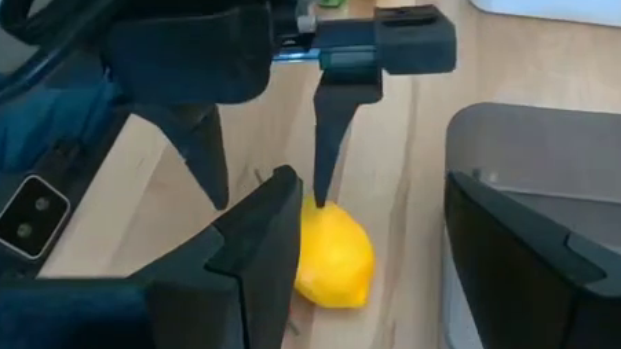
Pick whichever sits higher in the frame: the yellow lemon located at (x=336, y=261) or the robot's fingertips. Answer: The robot's fingertips.
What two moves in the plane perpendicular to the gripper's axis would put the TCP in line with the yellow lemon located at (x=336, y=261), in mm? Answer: Left: 11 millimeters, down: 101 millimeters.
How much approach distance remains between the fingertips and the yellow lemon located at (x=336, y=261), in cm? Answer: 9.4 centimeters.
